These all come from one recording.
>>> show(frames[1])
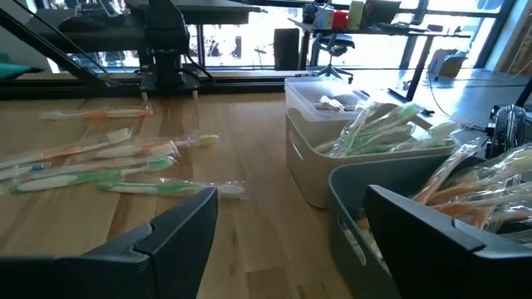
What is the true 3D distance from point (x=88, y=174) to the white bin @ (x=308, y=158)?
Approximately 28.5 centimetres
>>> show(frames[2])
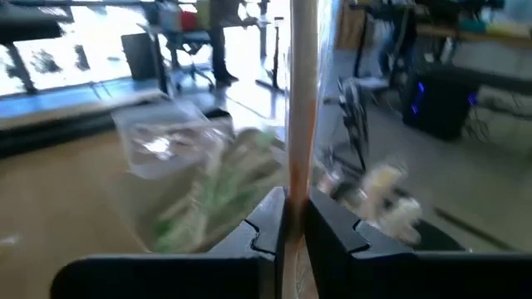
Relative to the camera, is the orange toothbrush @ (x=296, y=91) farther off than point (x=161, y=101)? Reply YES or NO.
NO
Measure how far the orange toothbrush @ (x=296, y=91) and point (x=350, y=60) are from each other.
Approximately 458.7 centimetres
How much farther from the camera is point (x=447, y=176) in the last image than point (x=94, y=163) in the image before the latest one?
154.6 centimetres
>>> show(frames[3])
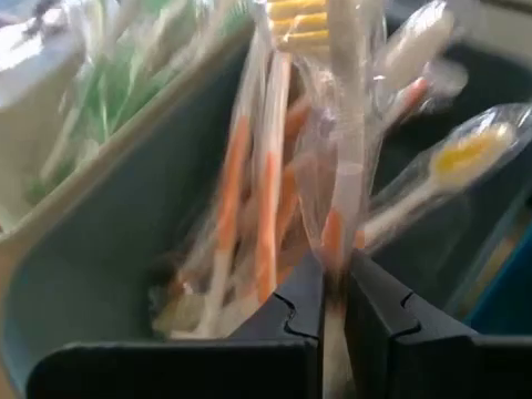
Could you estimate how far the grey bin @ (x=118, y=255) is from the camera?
Approximately 17.8 centimetres
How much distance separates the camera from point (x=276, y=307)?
Approximately 6.8 centimetres
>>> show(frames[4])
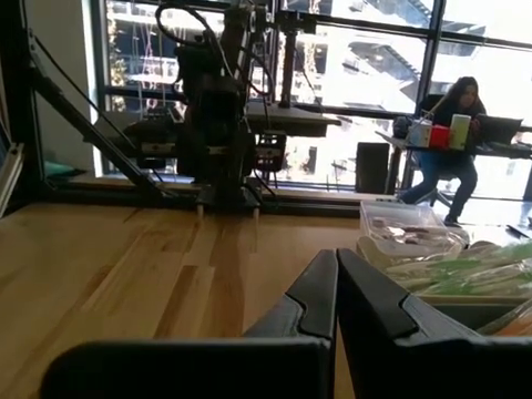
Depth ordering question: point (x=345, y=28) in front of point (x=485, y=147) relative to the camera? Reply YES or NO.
NO
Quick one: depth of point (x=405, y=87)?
Approximately 338.8 centimetres
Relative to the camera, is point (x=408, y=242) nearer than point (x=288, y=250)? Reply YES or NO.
YES
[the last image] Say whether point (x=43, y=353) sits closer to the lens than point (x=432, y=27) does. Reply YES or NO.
YES
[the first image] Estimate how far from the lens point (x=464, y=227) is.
Approximately 7.0 centimetres
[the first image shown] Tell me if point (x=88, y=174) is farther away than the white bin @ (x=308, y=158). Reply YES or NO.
YES
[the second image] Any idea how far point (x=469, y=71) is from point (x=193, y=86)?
Approximately 280.5 centimetres
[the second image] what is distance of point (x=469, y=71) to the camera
Approximately 229.9 centimetres
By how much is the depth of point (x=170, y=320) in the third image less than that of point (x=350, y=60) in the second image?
408.6 centimetres
